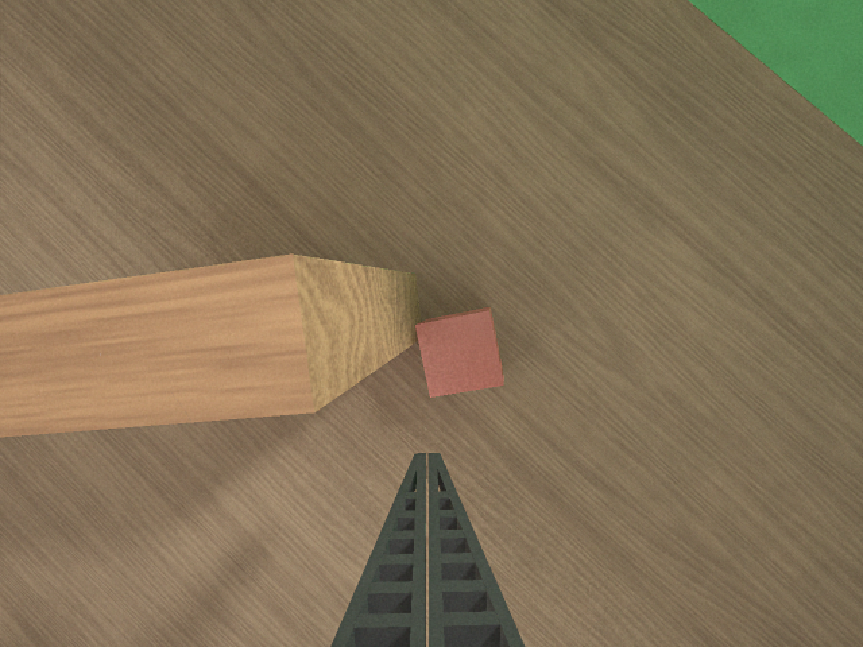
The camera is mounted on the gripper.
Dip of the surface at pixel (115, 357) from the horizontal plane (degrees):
0 degrees
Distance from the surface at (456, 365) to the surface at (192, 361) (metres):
0.15 m
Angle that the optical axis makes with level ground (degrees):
80 degrees
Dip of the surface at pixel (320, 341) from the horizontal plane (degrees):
90 degrees
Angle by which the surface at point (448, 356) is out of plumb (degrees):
90 degrees
